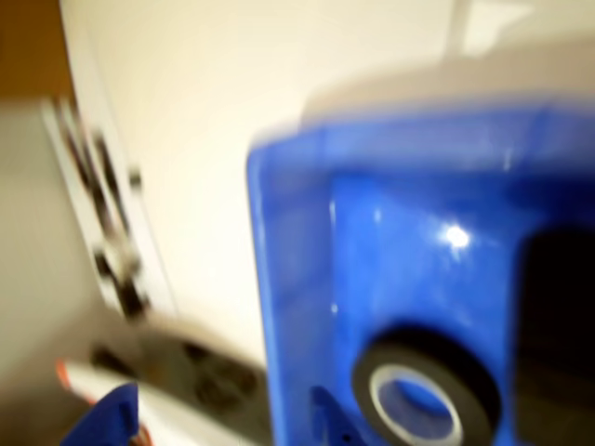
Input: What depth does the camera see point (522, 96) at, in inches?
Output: Around 4 inches.
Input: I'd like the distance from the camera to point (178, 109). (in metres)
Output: Around 0.24 metres.
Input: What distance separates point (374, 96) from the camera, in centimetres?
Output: Around 14 centimetres.
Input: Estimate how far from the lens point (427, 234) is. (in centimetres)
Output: Around 14 centimetres.
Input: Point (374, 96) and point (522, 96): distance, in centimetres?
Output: Around 7 centimetres.
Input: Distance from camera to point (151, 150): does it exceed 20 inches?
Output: No.
